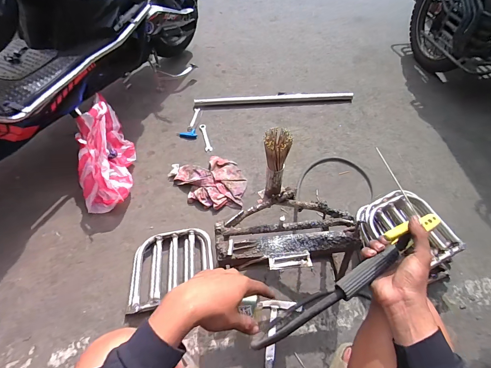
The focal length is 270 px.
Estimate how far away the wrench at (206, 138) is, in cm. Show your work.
Edge pixels: (202, 124), (209, 152)
Real span across the view ≈ 14.1 cm
Apparent span = √((209 - 202)² + (152 - 124)²) = 29 px
Depth = focal length · real span / apparent span = 270 · 14.1 / 29 = 131.3 cm
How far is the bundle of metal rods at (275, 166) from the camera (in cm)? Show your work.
Edge pixels: (276, 127), (276, 196)
Real span across the view ≈ 19.8 cm
Apparent span = 196 - 127 = 69 px
Depth = focal length · real span / apparent span = 270 · 19.8 / 69 = 77.5 cm
